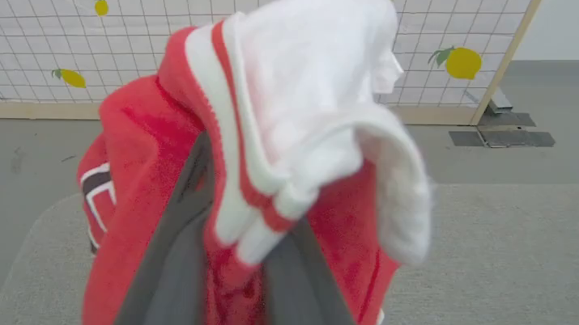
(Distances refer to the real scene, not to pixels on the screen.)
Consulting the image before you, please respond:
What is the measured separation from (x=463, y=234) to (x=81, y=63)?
2.778 ft

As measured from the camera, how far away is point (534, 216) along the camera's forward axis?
0.504 m

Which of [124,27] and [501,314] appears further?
[124,27]

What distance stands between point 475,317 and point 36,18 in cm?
92.1

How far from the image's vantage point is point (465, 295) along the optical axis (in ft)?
1.410

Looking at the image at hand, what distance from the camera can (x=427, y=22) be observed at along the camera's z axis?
0.847 metres

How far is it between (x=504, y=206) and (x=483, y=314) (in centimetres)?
14.7

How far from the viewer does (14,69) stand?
0.864 meters

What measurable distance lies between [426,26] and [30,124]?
3.440ft

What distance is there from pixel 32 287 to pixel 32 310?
2.7 centimetres

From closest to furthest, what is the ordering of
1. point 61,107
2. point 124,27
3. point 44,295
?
point 44,295 → point 124,27 → point 61,107

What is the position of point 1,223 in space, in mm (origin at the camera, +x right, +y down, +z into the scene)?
(-668, 150, 836)

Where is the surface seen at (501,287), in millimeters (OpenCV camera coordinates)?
(204, 120, 438)

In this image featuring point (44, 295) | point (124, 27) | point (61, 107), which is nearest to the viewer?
point (44, 295)

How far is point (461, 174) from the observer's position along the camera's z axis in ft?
3.325

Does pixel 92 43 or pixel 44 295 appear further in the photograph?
pixel 92 43

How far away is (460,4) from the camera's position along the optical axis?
2.696 ft

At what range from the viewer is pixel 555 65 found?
3.959 feet

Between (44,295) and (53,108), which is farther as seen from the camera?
(53,108)

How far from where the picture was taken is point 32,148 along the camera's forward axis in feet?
3.174

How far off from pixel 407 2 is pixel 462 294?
0.590 meters

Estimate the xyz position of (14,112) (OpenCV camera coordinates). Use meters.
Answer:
(-0.766, -0.133, 0.984)

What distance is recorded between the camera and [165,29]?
0.789 meters
